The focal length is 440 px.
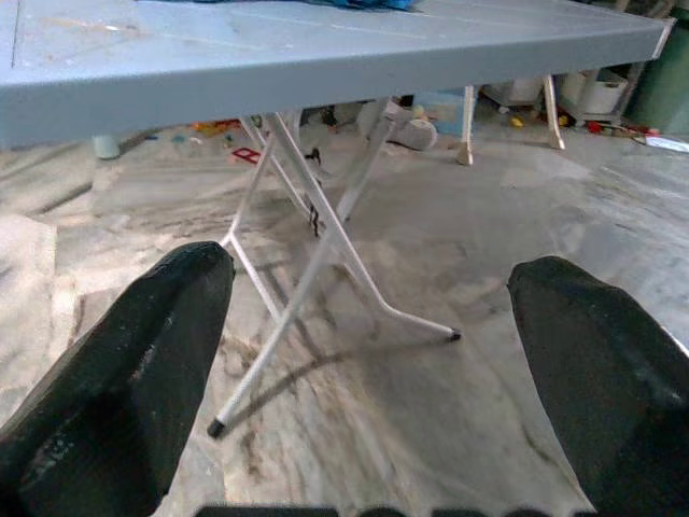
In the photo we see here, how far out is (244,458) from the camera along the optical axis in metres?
0.86

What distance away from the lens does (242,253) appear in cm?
108.1

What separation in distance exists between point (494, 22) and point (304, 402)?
0.79 meters

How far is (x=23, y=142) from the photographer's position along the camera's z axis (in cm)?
29.3

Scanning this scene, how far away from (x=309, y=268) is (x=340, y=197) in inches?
5.90

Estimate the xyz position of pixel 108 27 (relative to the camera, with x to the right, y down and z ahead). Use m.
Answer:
(-0.207, -0.198, 0.378)

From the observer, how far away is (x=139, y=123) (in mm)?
321

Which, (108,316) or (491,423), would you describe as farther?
(491,423)

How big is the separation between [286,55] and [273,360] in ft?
2.62

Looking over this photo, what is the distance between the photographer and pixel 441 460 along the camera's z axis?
2.874 feet

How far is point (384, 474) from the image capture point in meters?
0.85

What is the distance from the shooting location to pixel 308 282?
85.9 centimetres

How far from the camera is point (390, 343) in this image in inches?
42.85

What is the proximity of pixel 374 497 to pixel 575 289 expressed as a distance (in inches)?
34.17

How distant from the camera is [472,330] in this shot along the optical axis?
1.13 metres

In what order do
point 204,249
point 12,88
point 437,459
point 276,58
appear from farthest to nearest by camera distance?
point 437,459 → point 276,58 → point 12,88 → point 204,249

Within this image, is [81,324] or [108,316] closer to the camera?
[108,316]

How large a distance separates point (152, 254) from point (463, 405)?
37.26 inches

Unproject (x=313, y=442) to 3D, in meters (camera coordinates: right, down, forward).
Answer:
(-0.064, 0.383, 0.892)

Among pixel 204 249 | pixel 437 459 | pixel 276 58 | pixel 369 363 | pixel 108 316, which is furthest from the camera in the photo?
pixel 369 363

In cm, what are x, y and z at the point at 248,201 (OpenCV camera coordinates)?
(-24.7, -13.4, 111.0)

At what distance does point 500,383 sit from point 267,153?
77.4cm

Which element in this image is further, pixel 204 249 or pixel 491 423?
pixel 491 423
